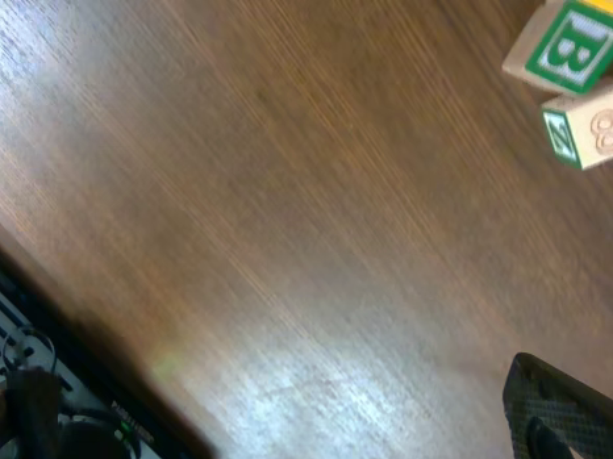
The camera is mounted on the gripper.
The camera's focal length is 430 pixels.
**Question:** If the image were rotated by two quarter turns, would the pale wooden block at (600, 122) sit on the right or left?
A: right
B: left
**Answer:** B

**Question:** Annotating this image, I draw a line starting at the pale wooden block at (600, 122) and ending at the gripper. Does it head left or right?
A: right
B: left
**Answer:** B

